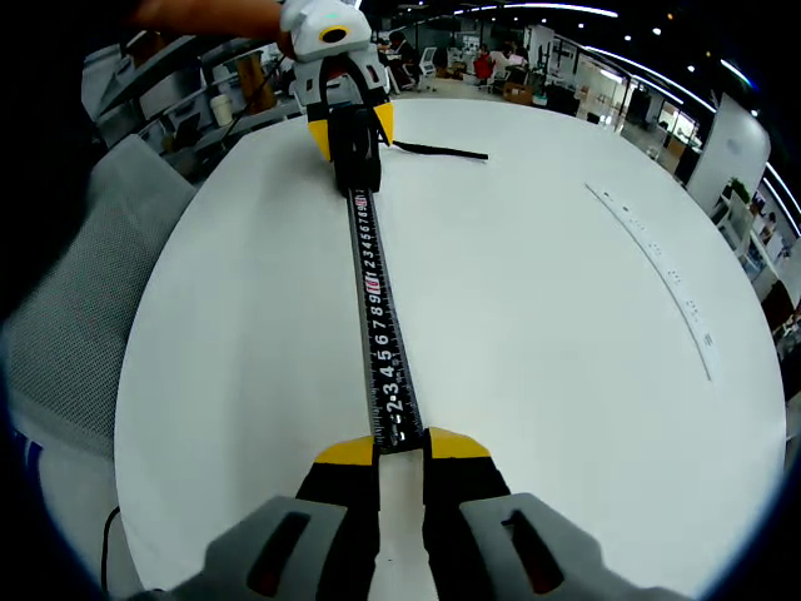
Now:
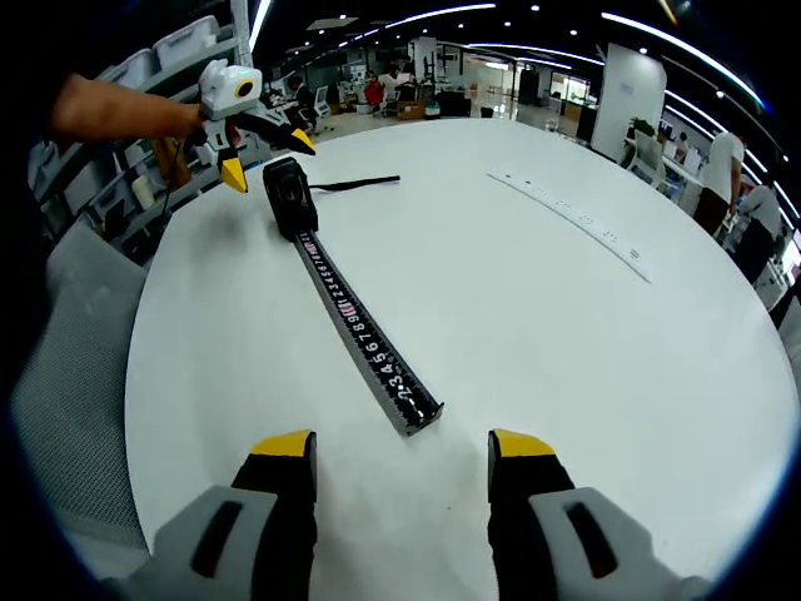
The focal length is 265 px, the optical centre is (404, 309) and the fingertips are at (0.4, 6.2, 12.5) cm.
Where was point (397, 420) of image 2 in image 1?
[375, 433]
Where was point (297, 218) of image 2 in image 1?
[357, 172]
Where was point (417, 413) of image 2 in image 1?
[397, 434]
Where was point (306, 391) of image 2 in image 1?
[300, 368]
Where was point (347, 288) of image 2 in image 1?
[381, 262]
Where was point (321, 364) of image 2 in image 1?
[325, 344]
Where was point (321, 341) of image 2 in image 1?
[337, 312]
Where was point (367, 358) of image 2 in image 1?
[371, 350]
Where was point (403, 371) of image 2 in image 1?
[403, 381]
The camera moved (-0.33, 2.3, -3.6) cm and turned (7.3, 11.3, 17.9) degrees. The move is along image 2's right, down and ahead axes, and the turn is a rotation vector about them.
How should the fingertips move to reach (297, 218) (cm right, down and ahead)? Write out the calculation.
Same point in image 1: (357, 172)
Lens distortion: too large to triangulate
Estimated depth ≈ 26.0 cm
Right of the camera ≈ -11.7 cm
Down from the camera ≈ -9.9 cm
From the fingertips = (right, down, depth) − fingertips = (-11.7, -9.9, 26.0) − (0.4, 6.2, 12.5) = (-12.1, -16.1, 13.5) cm
Between the fingers? no
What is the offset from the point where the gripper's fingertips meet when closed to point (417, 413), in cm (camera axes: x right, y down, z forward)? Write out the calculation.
Same point in image 1: (397, 434)
Lens distortion: too large to triangulate
Estimated depth ≈ 13.9 cm
Right of the camera ≈ 0.7 cm
Down from the camera ≈ 5.7 cm
From the fingertips = (right, down, depth) − fingertips = (0.7, 5.7, 13.9) − (0.4, 6.2, 12.5) = (0.3, -0.5, 1.4) cm
Between the fingers? maybe
